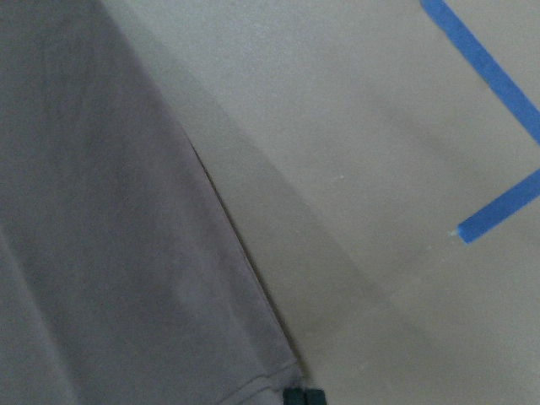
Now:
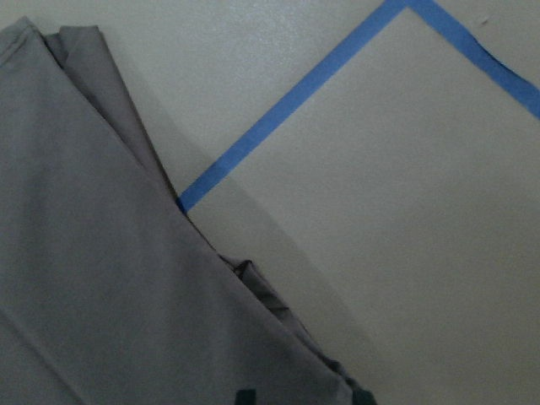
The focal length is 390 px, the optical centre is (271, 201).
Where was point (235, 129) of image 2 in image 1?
out of view
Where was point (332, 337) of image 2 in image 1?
out of view
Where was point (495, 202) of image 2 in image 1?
out of view
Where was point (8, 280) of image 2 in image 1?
out of view
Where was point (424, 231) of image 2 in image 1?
out of view
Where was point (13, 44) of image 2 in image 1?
out of view
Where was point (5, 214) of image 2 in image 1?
out of view
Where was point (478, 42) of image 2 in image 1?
out of view
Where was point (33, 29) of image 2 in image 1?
out of view
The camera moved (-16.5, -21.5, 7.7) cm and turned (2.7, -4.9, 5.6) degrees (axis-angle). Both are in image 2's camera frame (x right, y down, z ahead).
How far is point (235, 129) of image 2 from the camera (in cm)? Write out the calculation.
In image 1: out of view, so can't triangulate
Depth by eye: about 20.8 cm
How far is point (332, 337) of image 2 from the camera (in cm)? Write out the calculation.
In image 1: out of view, so can't triangulate
Depth by eye: about 18.3 cm
